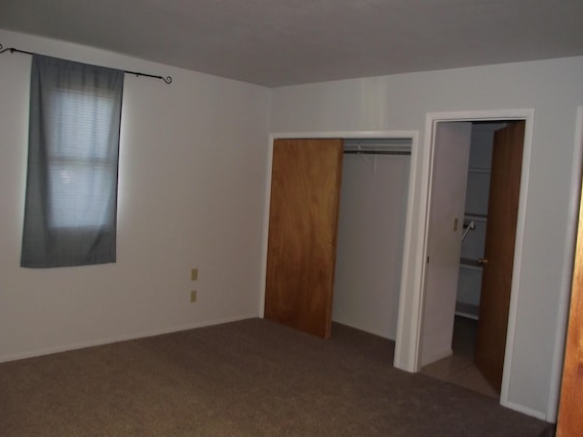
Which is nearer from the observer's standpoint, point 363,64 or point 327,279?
point 363,64

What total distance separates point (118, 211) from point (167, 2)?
6.74 ft

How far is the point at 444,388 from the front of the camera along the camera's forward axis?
377 centimetres

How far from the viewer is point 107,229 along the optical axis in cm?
417

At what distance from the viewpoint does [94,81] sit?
3.96 m

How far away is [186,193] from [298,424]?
242 cm

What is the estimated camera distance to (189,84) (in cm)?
460

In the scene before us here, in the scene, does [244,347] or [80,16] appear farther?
[244,347]

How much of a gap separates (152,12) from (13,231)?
1.96 m

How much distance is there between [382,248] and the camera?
5.04 metres

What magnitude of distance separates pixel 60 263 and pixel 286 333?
213 cm

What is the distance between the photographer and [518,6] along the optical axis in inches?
95.6

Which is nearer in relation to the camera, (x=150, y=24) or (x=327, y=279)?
(x=150, y=24)

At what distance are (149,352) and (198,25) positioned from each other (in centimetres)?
259

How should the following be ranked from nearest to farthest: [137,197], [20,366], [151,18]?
1. [151,18]
2. [20,366]
3. [137,197]

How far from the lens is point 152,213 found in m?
4.48

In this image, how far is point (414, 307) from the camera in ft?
13.3

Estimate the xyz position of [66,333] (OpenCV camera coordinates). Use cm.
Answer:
(-180, 93, 405)

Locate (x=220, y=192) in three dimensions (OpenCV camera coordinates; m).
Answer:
(-0.70, -0.26, 4.94)

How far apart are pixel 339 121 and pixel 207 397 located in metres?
2.64

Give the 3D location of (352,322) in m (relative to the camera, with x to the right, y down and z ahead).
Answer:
(0.65, 1.10, 5.26)

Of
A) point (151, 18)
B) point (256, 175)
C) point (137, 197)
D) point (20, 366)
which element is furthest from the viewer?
point (256, 175)

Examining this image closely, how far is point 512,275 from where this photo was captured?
3.54 meters
